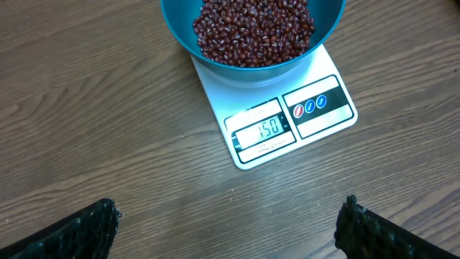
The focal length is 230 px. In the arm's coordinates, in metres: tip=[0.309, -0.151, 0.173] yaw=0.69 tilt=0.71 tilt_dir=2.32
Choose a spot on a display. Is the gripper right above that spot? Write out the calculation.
Display: pixel (260, 129)
Where the gripper would land: (237, 197)
Offset right in the image: about 0.026 m
Offset up in the image: about 0.076 m
Image right, in the arm's axes = (cos(yaw), sin(yaw)) = (cos(0.69), sin(0.69)) = (0.771, 0.637)
Image up, in the arm's axes = (-sin(yaw), cos(yaw)) = (-0.637, 0.771)
Move = offset right * image right + offset up * image up = 0.026 * (0.771, 0.637) + 0.076 * (-0.637, 0.771) = (-0.028, 0.075) m
New position = tip + move = (0.309, -0.151) + (-0.028, 0.075) = (0.281, -0.076) m
Length of the move = sqrt((-0.028)^2 + 0.075^2) = 0.080 m
Lined up (within 0.02 m)? 0.080 >= 0.02, so no
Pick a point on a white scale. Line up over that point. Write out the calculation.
White scale: pixel (316, 119)
Where the gripper would land: (237, 197)
Offset right in the image: about 0.090 m
Offset up in the image: about 0.088 m
Image right, in the arm's axes = (cos(yaw), sin(yaw)) = (cos(0.69), sin(0.69)) = (0.771, 0.637)
Image up, in the arm's axes = (-sin(yaw), cos(yaw)) = (-0.637, 0.771)
Move = offset right * image right + offset up * image up = 0.090 * (0.771, 0.637) + 0.088 * (-0.637, 0.771) = (0.013, 0.125) m
New position = tip + move = (0.309, -0.151) + (0.013, 0.125) = (0.322, -0.026) m
Length of the move = sqrt(0.013^2 + 0.125^2) = 0.126 m
Lined up before moving (within 0.02 m)? 0.126 >= 0.02, so no
